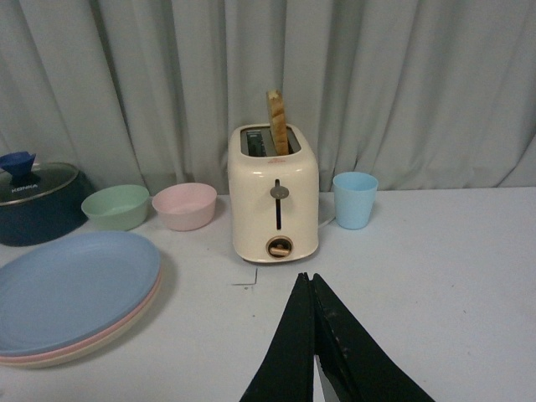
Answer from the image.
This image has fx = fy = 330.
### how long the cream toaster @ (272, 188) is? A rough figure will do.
181 mm

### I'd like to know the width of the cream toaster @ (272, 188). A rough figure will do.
123 mm

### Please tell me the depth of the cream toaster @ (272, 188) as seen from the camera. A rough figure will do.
428 mm

